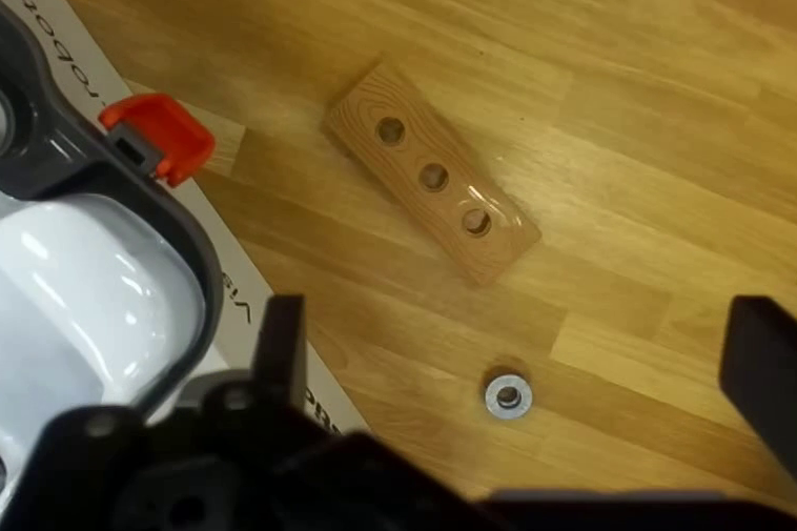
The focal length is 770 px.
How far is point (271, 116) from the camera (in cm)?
37.9
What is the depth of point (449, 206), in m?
0.376
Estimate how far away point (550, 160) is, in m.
0.376
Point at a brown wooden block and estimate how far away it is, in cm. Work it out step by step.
Location: (386, 124)
Edges: (353, 88), (515, 258)
Apparent span = sqrt((515 - 353)**2 + (258 - 88)**2) = 235 px
True span ~ 11.5 cm
Depth = focal length * true span / apparent span = 770 * 11.5 / 235 = 37.7 cm
